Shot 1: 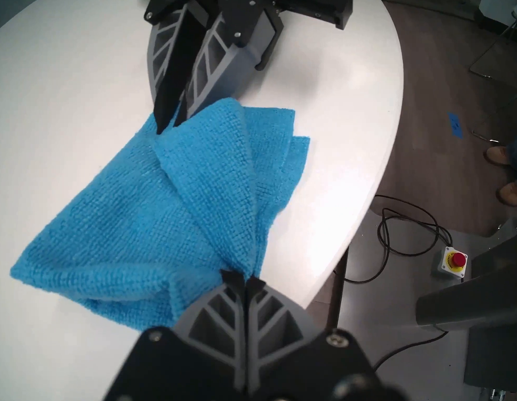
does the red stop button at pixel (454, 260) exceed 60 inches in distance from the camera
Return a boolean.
false
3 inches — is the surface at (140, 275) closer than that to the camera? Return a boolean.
false
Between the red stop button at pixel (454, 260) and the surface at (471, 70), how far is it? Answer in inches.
50.2 inches
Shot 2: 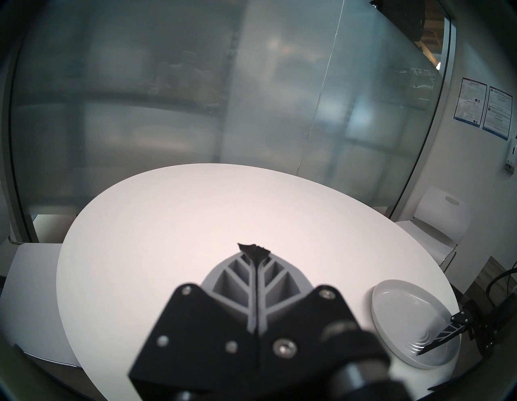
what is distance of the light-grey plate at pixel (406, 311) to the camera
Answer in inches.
11.8 inches
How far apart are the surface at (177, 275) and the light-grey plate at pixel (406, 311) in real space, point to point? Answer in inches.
15.5 inches
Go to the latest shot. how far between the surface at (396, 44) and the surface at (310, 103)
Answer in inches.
29.5 inches
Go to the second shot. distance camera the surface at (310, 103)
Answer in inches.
37.8 inches
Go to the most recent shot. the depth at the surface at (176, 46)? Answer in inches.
25.3 inches
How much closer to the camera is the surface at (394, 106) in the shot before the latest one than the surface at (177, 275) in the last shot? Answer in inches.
4.8 inches
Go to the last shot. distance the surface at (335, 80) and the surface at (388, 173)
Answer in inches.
38.6 inches
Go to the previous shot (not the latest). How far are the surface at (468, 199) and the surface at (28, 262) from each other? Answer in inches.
46.5 inches
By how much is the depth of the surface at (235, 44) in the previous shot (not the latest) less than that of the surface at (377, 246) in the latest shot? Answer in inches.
14.0 inches
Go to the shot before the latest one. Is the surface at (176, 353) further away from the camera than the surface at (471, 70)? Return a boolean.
false
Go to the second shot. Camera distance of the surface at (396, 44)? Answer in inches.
38.2 inches
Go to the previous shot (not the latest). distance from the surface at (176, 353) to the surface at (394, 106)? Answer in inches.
7.1 inches
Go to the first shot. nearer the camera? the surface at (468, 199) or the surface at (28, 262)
the surface at (28, 262)
